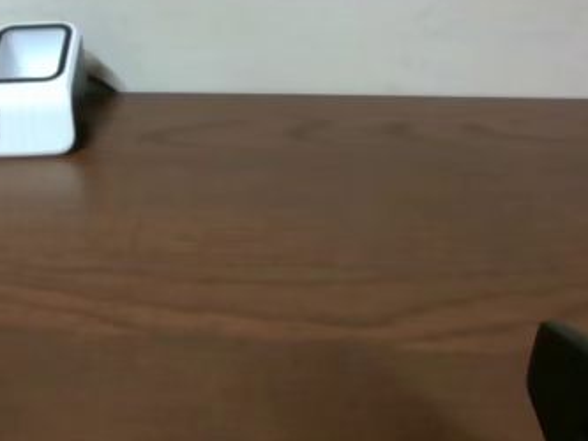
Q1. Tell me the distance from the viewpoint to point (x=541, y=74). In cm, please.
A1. 59.0 cm

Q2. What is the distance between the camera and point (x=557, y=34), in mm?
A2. 565 mm

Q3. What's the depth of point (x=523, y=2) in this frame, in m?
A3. 0.546 m

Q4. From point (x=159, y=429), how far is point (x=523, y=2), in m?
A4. 0.492 m

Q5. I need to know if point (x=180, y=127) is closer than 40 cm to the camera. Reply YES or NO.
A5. NO

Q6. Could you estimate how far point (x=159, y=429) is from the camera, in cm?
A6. 27.2 cm

